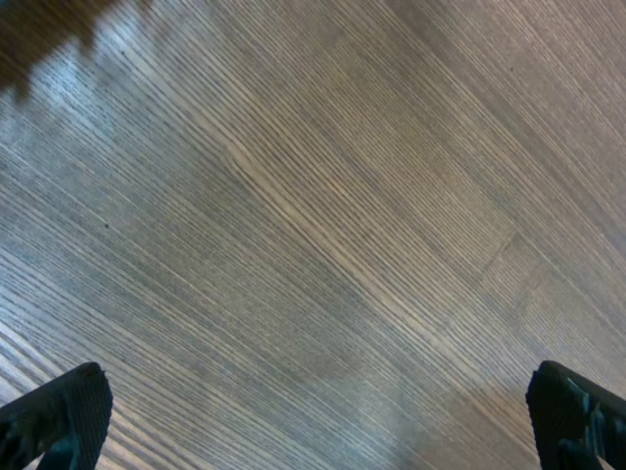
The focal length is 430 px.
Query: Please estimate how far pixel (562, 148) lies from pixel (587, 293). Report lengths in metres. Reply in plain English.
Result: Measured point to point, pixel (562, 148) and pixel (587, 293) are 0.102 m apart.
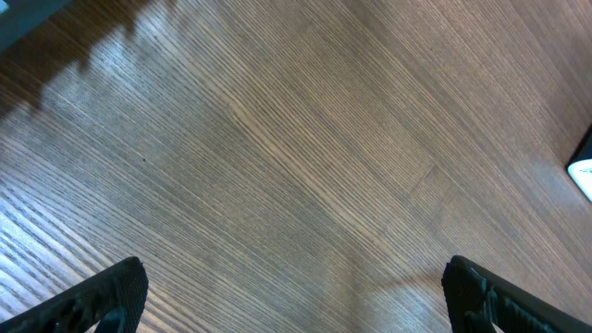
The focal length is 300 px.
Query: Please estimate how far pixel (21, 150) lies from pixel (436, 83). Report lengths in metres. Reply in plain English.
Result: Measured point to point, pixel (21, 150) and pixel (436, 83) are 0.316 m apart.
